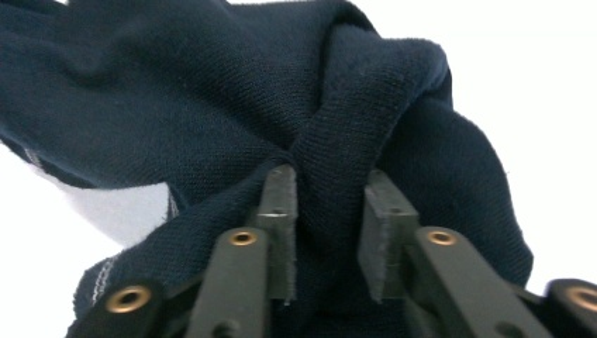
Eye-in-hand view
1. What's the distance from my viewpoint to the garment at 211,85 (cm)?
13.2 cm.
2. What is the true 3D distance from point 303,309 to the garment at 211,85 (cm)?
9.6 cm.
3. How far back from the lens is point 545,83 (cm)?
21.9 cm.
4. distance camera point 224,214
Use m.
0.090 m.
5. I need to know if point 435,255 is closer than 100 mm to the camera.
Yes.
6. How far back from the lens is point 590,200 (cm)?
16.6 cm.
